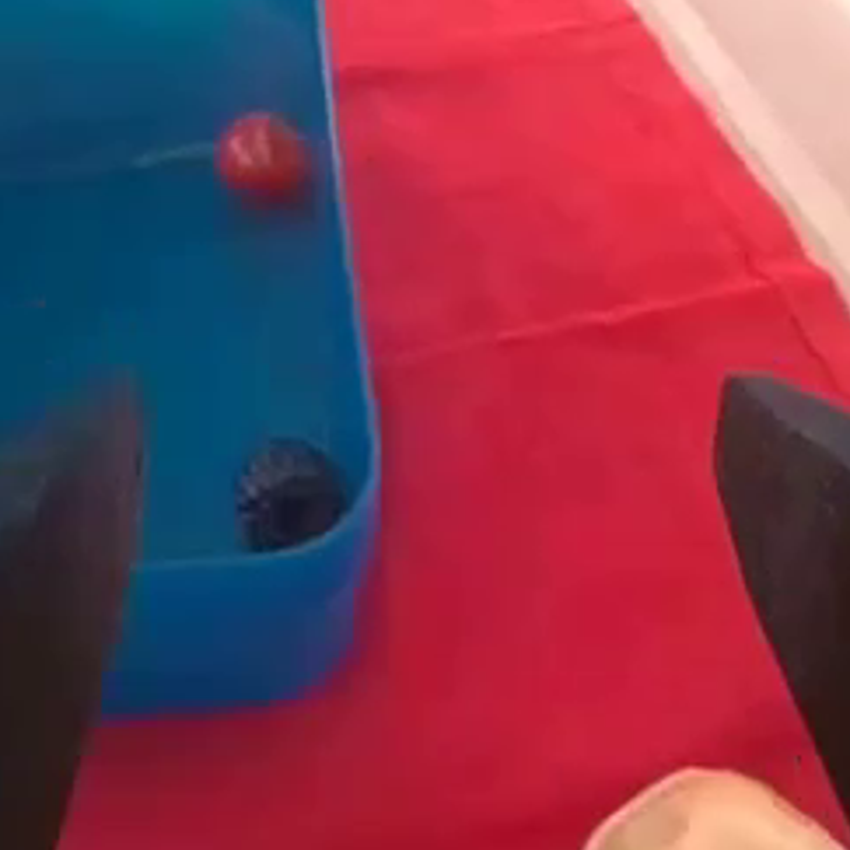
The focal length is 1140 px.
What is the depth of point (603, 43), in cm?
37.1
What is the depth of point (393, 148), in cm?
34.2
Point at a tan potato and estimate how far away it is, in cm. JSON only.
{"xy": [701, 841], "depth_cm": 17.1}
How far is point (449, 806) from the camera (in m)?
0.21
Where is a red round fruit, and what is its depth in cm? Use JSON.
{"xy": [260, 148], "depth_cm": 31.2}
